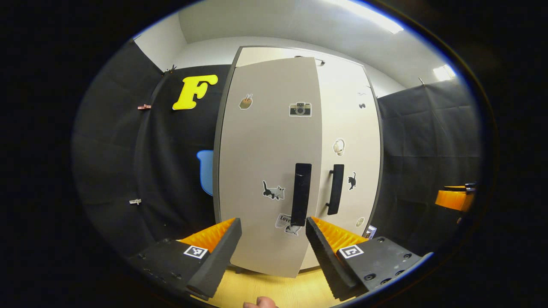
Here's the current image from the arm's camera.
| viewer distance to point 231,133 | 32.3 cm |
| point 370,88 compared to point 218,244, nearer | Point 218,244 |
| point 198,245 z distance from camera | 7.3 cm |
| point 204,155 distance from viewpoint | 76.0 cm |
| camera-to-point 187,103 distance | 72.6 cm |
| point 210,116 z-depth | 76.9 cm |
